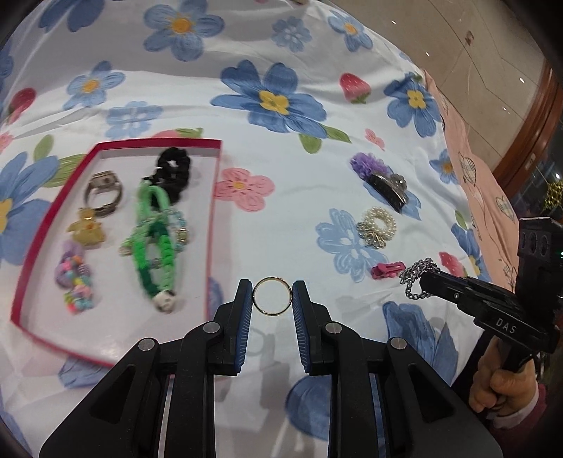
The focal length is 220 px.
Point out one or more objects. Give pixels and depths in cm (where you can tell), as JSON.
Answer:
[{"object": "red tray", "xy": [214, 211], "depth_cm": 23.8}, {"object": "watch", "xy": [104, 187], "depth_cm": 21.9}, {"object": "green braided bracelet", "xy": [155, 243]}, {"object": "floral bedsheet", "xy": [282, 176], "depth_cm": 30.4}, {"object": "tiled floor", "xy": [475, 46]}, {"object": "gold ring", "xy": [272, 280]}]

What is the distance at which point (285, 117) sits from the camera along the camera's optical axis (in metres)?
0.426

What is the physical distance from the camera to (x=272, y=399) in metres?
0.121

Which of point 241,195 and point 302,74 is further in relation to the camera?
point 302,74

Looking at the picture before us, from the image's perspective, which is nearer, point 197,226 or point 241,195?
point 197,226

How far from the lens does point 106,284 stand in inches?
6.10

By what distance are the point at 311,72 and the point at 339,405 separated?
0.642m

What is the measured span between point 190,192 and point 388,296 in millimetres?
267

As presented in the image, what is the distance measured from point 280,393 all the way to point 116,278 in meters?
0.173

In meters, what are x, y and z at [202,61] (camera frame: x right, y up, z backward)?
(-0.150, 0.371, -0.349)

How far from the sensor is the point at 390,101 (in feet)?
1.778

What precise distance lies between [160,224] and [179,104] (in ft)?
0.935

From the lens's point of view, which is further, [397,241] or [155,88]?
[155,88]

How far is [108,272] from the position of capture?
163 mm

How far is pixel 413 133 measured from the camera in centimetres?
55.0

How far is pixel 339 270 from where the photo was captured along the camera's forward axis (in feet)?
0.765

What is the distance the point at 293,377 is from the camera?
14.3 centimetres

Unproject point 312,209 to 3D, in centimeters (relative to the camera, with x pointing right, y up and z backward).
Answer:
(5.4, 3.0, -28.1)
